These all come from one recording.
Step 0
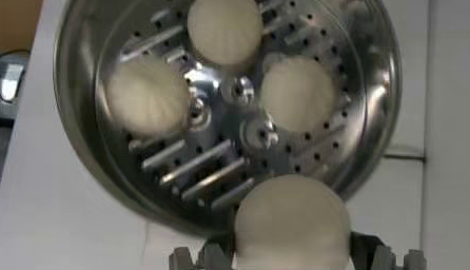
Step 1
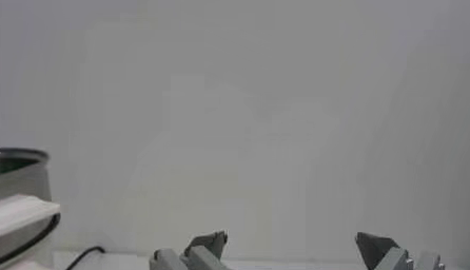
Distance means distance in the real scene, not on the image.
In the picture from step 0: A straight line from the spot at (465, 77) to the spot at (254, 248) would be 40.2 cm long.
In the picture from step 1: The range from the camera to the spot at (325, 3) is 50.7 cm.
